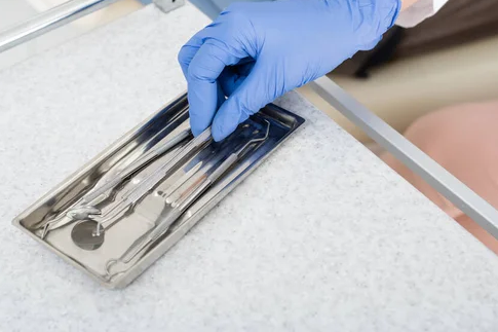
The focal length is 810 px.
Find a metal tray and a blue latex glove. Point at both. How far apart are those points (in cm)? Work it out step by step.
Metal tray: at (149, 191), depth ≈ 54.7 cm
Blue latex glove: at (279, 48), depth ≈ 56.7 cm
Gap in the image plane ≈ 13.3 cm
Depth gap = 56.7 − 54.7 = 2.0 cm
Straight-line distance = √(gap in the image plane² + depth gap²) = √(13.3² + 2.0²) = 13.4 cm
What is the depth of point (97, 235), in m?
0.528
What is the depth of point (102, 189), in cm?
54.0
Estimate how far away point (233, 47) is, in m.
0.560
